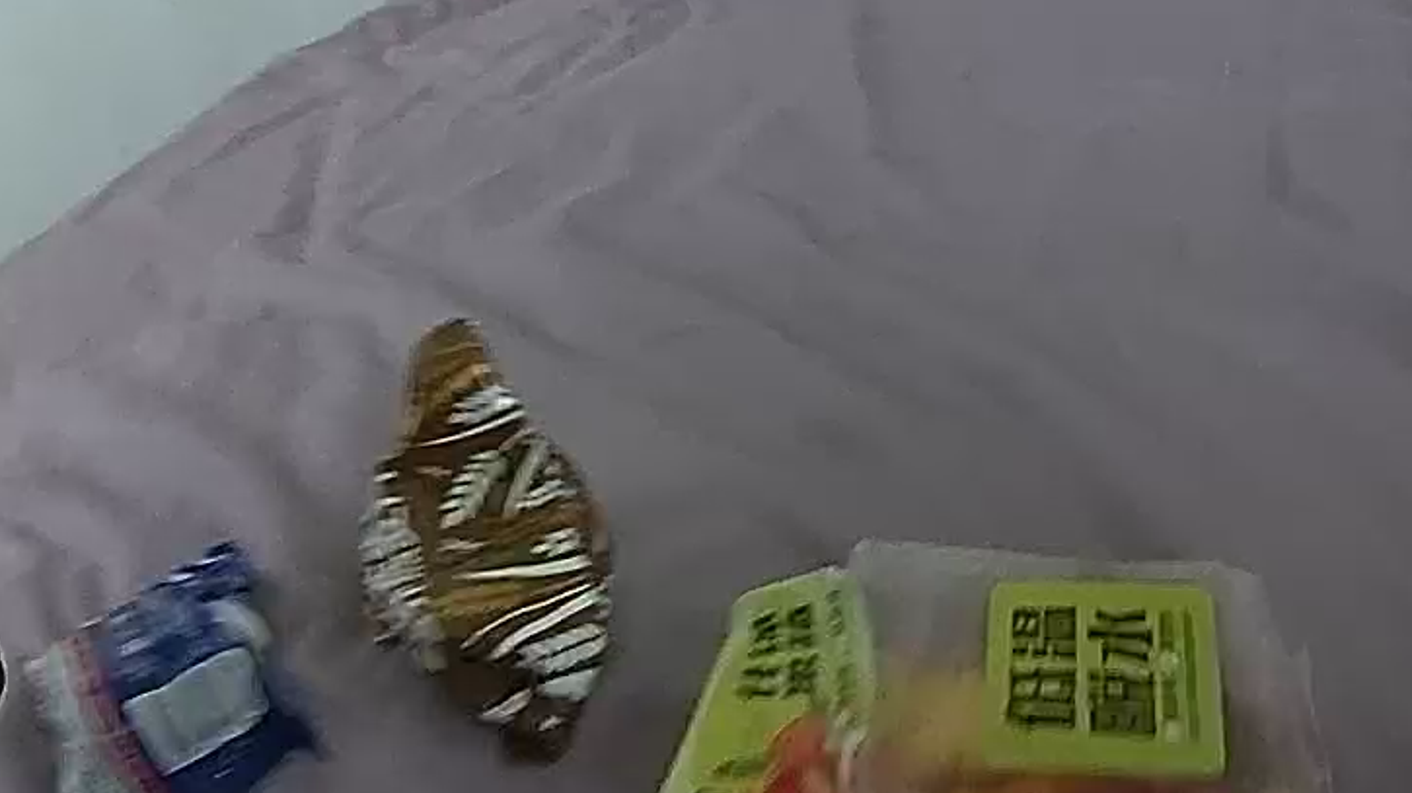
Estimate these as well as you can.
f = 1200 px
Can the hand, opened 51 mm, get around the green label located at (x=1097, y=673)? (Y/N)
Answer: Y.
Give the depth of the green label located at (x=1097, y=673) relative to the camera. Tell me briefly.
Answer: Close to 191 mm.
